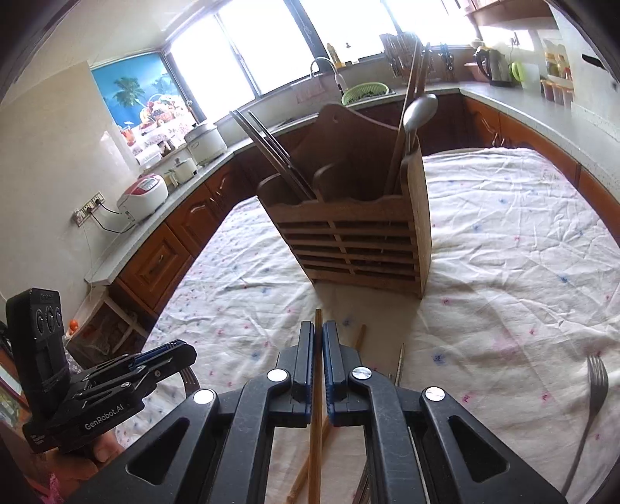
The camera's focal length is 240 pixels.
1. closer one? the point at (387, 75) / the point at (429, 104)
the point at (429, 104)
2. Distance of the point at (296, 375) from the lens?
approximately 3.1 inches
3. Find the depth of the point at (296, 107).
approximately 61.9 inches
4. In this image, which is closer: the point at (179, 292) or the point at (171, 195)?
the point at (179, 292)
